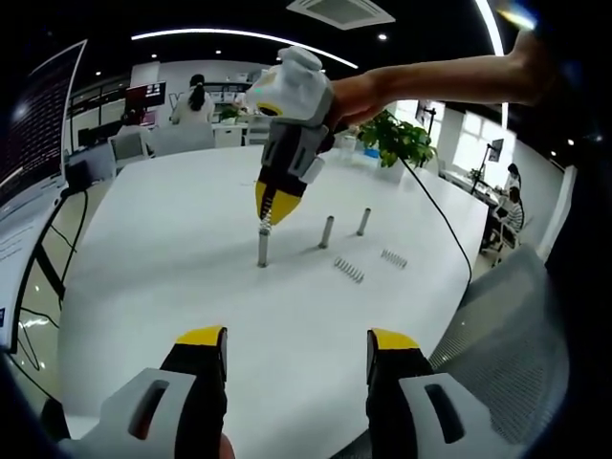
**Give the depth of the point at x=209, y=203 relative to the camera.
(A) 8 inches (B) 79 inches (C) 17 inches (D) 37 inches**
(C)

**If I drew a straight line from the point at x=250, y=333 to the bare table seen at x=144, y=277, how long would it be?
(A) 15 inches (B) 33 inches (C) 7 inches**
(C)

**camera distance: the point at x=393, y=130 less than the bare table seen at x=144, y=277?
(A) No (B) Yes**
(A)

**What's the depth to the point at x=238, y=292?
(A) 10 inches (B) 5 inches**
(A)

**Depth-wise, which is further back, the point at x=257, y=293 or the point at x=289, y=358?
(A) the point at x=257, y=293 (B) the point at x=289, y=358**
(A)

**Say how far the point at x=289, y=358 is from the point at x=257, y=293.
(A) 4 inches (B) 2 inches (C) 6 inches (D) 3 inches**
(A)

